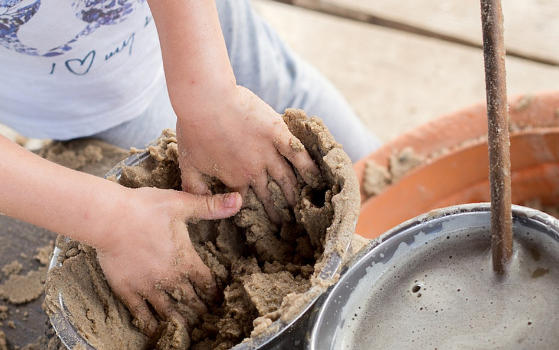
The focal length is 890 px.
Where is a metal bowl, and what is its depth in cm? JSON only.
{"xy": [281, 326], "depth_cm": 61.5}
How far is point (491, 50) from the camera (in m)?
0.587
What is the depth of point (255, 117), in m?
0.680
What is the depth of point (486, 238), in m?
0.660
